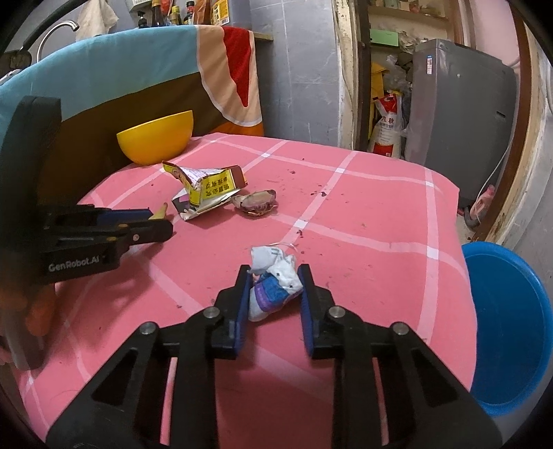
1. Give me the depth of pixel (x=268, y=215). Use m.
Maybe 0.183 m.
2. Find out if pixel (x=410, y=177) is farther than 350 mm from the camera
no
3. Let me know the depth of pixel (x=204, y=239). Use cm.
Looks like 16.2 cm.
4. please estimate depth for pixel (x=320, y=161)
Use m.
I'd say 0.253 m.
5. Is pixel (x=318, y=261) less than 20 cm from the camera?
yes
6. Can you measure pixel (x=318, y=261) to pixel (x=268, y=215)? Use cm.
Just about 6.6 cm.
